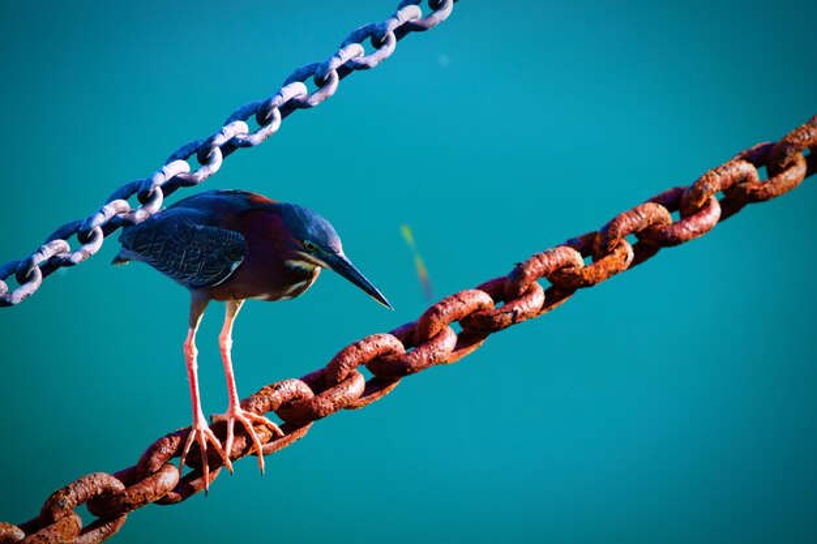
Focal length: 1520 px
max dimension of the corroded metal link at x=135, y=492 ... 2.4 inches
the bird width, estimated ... 8.3 inches
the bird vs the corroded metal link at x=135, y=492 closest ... the corroded metal link
